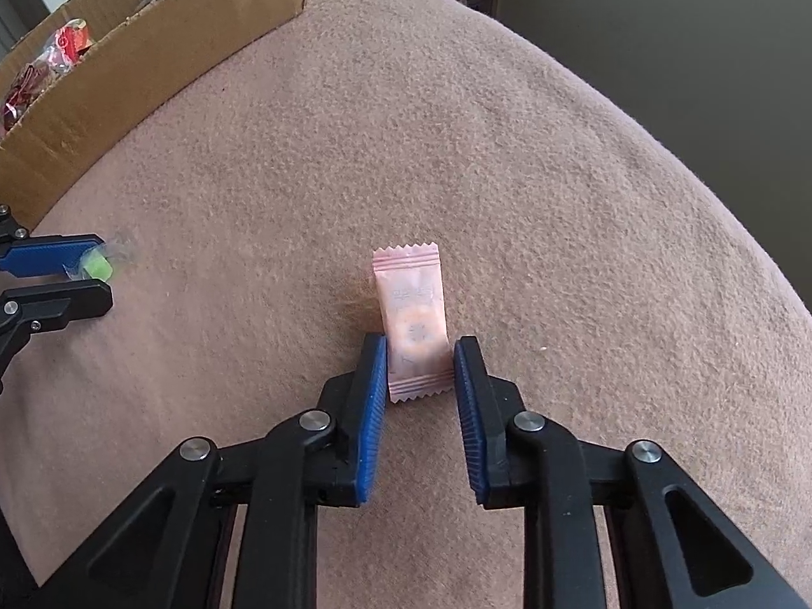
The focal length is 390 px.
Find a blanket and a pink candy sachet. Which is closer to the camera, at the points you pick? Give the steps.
Blanket: at (541, 162), depth ≈ 15.6 cm
Pink candy sachet: at (413, 322), depth ≈ 12.1 cm
Depths: 12.1 < 15.6
Closer: pink candy sachet
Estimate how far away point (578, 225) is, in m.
0.14
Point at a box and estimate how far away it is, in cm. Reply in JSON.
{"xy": [146, 54], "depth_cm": 15.0}
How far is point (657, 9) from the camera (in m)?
0.42
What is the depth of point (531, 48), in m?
0.19
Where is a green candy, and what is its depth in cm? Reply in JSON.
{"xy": [97, 265], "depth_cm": 13.7}
